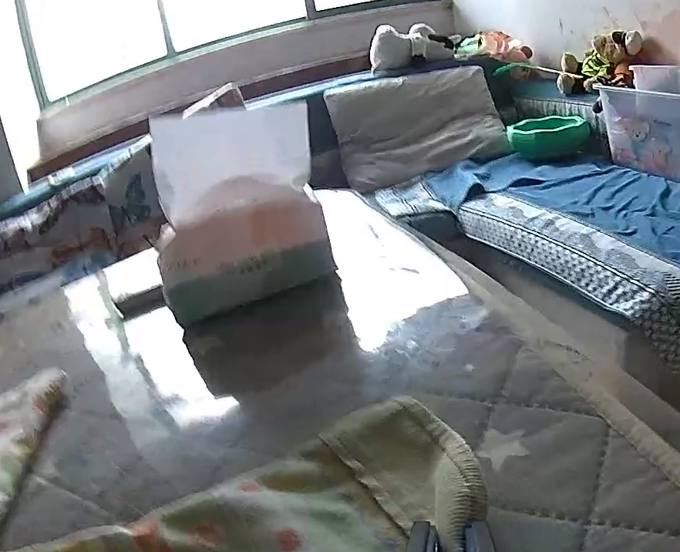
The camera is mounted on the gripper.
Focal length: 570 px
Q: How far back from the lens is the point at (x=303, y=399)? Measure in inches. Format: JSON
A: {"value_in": 10.7}
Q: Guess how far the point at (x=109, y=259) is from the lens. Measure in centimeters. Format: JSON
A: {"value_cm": 177.0}
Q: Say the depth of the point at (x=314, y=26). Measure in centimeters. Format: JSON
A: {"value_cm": 263.3}
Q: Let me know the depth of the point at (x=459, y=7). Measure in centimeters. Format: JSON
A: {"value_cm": 268.7}
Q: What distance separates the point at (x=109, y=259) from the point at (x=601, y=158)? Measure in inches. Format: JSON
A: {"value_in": 61.4}
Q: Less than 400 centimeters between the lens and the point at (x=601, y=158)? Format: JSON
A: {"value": true}
